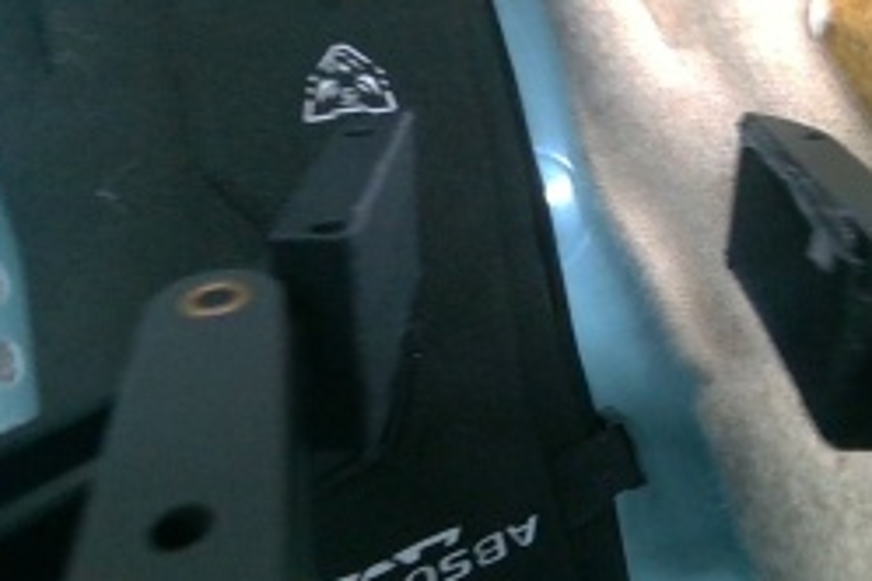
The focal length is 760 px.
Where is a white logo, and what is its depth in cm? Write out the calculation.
Position in the image: (351, 78)
Opposite edges: (309, 86), (386, 77)
Apparent span = √((386 − 309)² + (86 − 77)²) = 78 px
Real span ≈ 1.3 cm
Distance = focal length × real span / apparent span = 760 × 1.3 / 78 = 12.7 cm
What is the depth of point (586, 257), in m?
0.149
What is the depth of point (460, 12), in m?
0.138
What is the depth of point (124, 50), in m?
0.125
